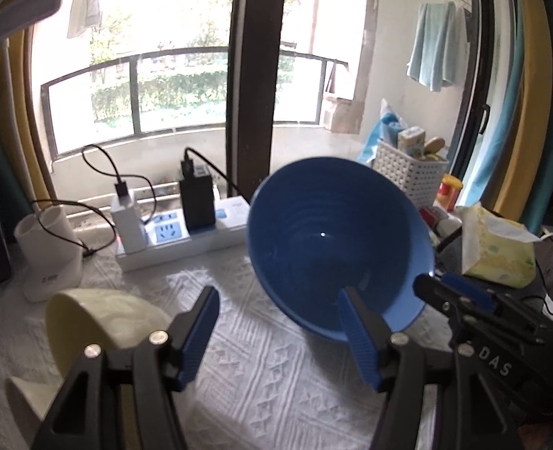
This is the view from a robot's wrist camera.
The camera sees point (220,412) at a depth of 13.8 centimetres.
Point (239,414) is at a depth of 13.8 centimetres.
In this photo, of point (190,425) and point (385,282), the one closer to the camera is point (190,425).
